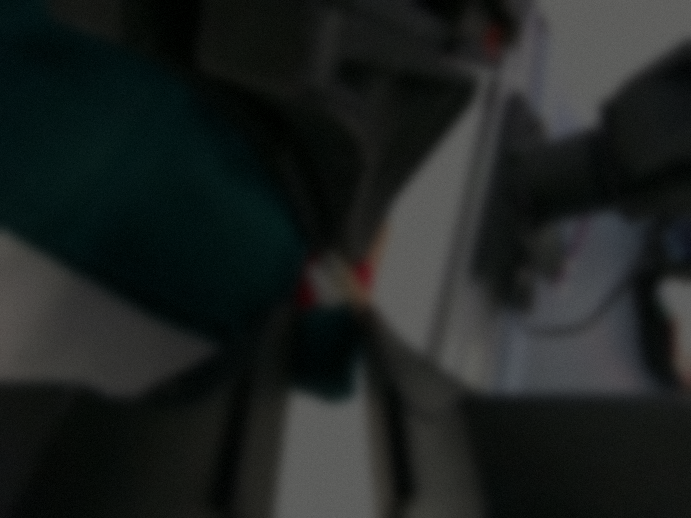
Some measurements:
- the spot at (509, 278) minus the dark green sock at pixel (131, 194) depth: 0.162 metres
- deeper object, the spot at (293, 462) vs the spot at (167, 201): the spot at (293, 462)
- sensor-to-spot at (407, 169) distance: 0.135 metres
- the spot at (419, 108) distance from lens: 0.117 metres
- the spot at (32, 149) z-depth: 0.115 metres
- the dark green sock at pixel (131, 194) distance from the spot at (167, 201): 0.011 metres
